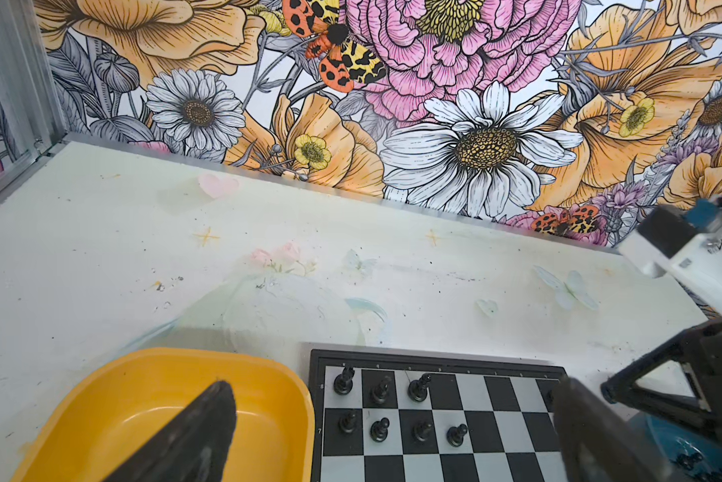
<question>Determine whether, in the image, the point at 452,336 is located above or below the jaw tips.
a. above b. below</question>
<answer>a</answer>
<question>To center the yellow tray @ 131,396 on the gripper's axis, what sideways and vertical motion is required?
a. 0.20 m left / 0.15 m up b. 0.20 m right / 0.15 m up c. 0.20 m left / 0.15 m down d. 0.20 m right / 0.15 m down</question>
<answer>c</answer>
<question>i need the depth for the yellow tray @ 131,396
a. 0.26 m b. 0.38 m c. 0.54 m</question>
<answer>a</answer>
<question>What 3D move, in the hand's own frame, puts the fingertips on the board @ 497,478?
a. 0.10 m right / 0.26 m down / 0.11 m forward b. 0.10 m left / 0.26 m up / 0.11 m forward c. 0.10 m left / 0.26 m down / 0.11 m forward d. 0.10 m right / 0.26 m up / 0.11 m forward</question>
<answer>a</answer>
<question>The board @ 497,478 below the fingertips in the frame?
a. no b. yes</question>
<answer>b</answer>
